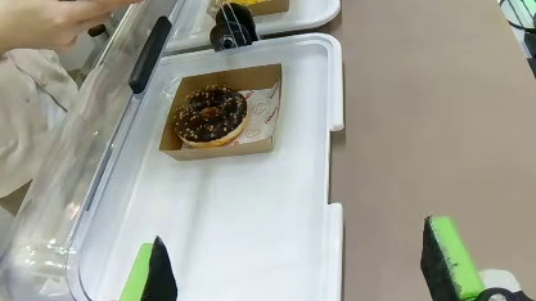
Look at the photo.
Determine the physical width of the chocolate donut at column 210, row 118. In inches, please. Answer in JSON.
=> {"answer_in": 3.6}
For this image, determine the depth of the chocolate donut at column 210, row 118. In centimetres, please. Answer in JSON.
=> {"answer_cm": 55.8}
